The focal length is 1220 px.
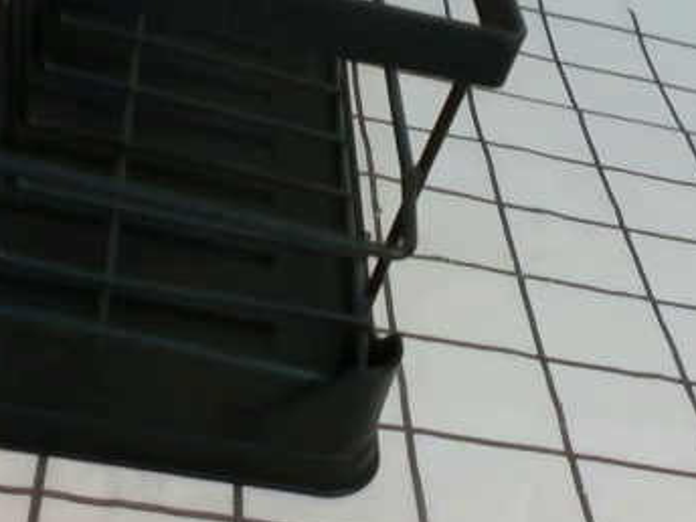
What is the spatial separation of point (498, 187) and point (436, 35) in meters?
0.24

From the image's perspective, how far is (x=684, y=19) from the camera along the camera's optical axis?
60.3 cm

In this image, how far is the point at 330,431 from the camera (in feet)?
1.08

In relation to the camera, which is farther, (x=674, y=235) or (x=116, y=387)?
(x=674, y=235)

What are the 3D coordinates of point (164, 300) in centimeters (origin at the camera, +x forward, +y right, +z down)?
(35.2, -5.3, 1.1)

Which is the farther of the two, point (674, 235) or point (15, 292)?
point (674, 235)

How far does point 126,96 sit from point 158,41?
0.04 meters

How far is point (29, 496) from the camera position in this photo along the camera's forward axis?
1.000 ft

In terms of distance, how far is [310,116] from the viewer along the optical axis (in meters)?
0.45

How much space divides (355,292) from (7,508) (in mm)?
124

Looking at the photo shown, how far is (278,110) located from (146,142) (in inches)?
2.38

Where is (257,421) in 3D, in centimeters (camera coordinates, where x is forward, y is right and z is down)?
(32.3, -2.4, 4.3)

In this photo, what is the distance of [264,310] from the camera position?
361 mm

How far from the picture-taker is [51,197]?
1.207 ft

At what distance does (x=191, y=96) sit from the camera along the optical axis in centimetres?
42.8

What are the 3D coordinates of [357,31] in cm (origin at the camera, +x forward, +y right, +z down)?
(22.9, 0.2, -4.3)

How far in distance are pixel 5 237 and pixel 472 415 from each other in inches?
5.89

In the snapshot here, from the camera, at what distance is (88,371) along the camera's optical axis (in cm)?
32.0

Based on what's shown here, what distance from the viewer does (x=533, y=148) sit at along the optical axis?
1.638 ft

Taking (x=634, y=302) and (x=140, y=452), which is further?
(x=634, y=302)

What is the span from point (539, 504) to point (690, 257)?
15.9 cm
